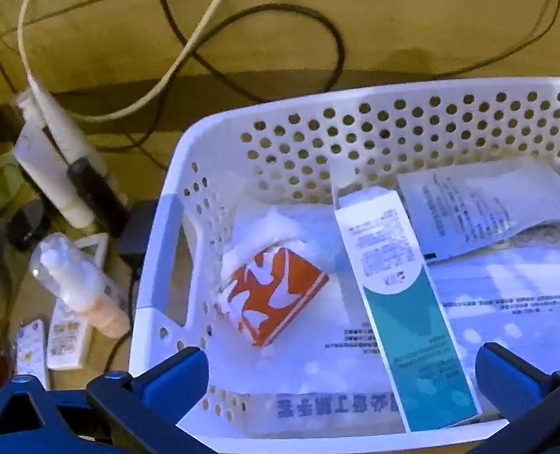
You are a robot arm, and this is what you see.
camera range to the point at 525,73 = 32.8 centimeters
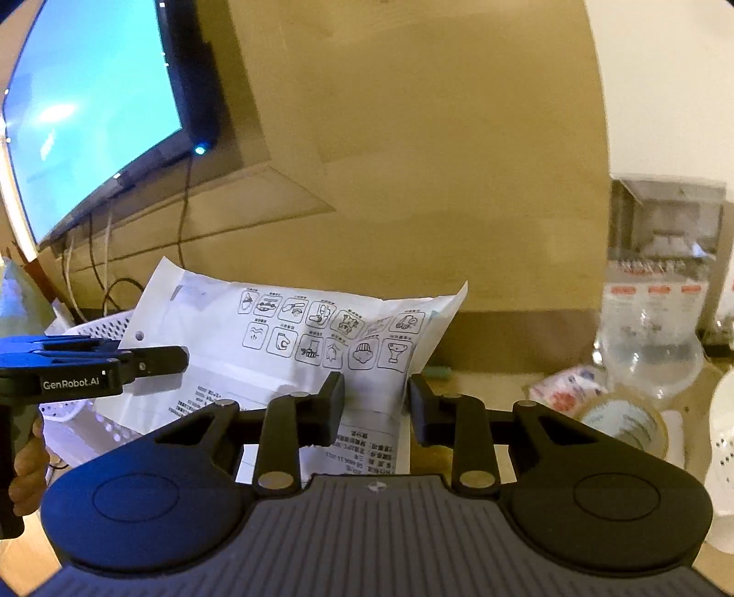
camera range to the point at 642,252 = 27.1 centimeters
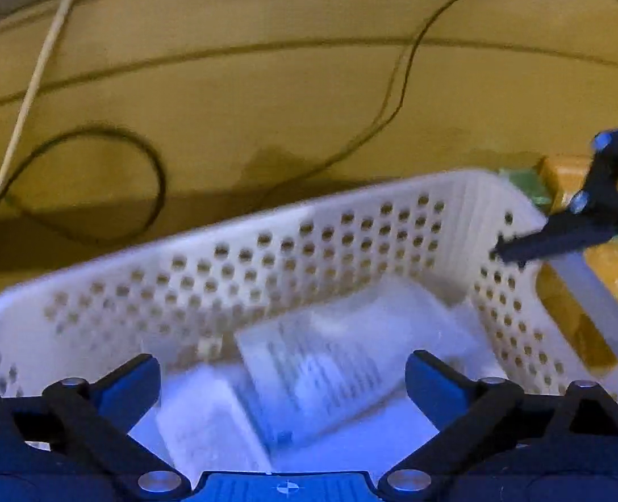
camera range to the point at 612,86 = 28.2 centimeters
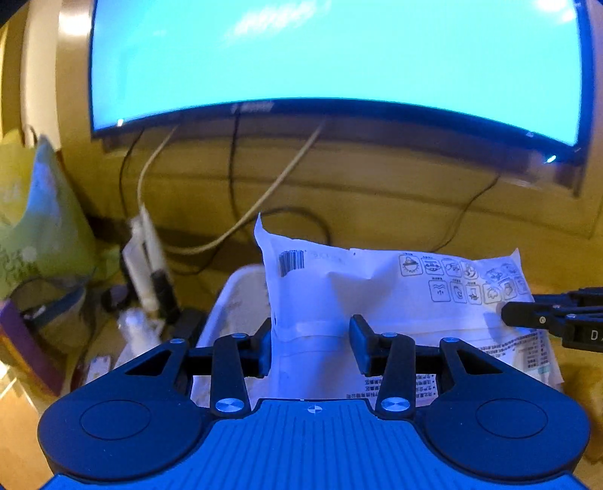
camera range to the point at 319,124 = 37.9 centimeters
